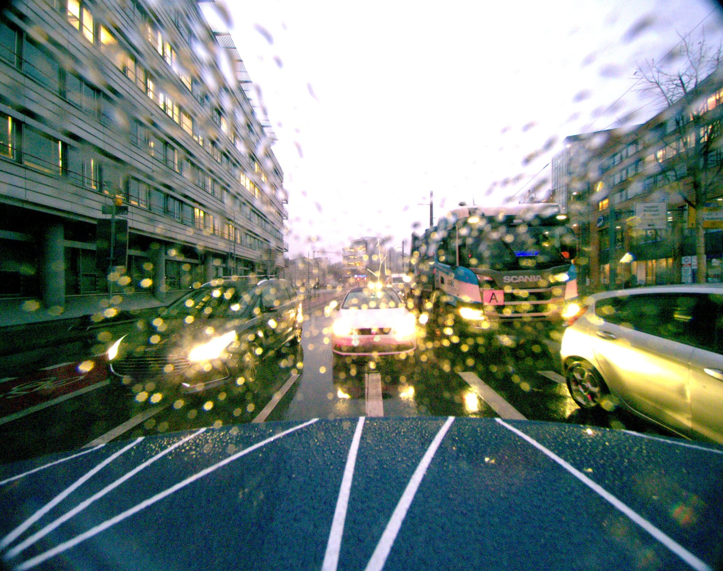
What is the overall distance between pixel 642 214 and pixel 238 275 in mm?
35872

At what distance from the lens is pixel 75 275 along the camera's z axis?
12227 mm

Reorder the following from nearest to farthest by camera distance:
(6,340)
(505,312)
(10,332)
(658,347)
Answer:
(658,347) < (505,312) < (6,340) < (10,332)

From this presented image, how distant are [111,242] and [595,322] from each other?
14716 mm

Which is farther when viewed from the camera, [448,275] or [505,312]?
[448,275]

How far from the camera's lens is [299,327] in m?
7.22

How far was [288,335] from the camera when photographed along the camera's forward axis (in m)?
6.23

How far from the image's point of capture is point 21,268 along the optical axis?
10479mm

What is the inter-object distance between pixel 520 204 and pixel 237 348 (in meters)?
5.43

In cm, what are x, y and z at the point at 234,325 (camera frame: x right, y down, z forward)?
(-203, 64, 422)

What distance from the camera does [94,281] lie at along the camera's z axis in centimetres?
1326

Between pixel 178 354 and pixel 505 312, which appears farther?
pixel 505 312

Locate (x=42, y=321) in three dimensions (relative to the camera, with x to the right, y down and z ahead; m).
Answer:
(-12.11, 1.38, 10.11)

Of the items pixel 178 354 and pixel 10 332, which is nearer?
pixel 178 354

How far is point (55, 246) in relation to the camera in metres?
10.7

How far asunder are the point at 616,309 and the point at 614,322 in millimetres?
163

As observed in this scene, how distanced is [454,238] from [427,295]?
266 cm

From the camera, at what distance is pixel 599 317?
9.77 ft

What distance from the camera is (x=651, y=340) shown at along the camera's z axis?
267cm

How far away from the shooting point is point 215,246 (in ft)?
73.5

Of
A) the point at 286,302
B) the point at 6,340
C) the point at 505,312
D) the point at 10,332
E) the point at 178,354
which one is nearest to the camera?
the point at 178,354

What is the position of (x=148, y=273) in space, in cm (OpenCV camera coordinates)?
(-1346, -76, 1677)

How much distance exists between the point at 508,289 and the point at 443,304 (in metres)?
1.45
